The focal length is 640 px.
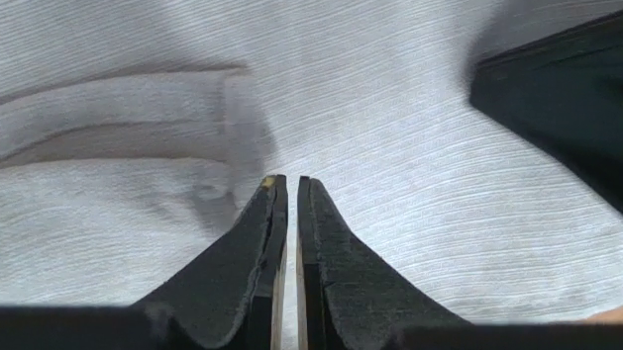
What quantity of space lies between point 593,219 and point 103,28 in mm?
155

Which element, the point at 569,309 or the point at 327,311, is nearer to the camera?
the point at 327,311

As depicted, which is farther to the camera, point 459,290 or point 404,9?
point 459,290

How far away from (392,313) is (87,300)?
104 mm

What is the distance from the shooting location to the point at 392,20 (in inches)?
6.09

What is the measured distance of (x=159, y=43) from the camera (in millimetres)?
139

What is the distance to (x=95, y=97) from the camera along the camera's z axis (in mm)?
139

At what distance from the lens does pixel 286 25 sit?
0.481 feet

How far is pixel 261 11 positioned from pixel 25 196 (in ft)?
0.215

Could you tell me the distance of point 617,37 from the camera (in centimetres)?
13.1

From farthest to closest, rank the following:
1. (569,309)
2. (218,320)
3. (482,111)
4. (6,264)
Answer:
(569,309)
(482,111)
(6,264)
(218,320)

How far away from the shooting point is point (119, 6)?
131mm

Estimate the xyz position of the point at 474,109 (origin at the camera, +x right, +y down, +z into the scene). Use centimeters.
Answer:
(4.3, -1.7, 16.9)

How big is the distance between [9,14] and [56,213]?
1.76 inches

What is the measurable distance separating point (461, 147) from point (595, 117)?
1.81 inches

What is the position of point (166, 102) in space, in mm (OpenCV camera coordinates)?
(-33, -17, 145)

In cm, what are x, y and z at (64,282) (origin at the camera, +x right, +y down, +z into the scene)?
(-5.9, 2.5, 15.4)

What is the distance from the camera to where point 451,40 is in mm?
163

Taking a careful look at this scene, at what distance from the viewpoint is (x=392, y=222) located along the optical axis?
7.60 inches

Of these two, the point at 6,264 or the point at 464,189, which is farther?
the point at 464,189

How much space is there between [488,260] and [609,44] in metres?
0.090

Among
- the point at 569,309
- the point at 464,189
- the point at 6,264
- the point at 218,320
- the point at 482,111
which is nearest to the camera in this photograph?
the point at 218,320

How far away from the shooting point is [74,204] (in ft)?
0.468
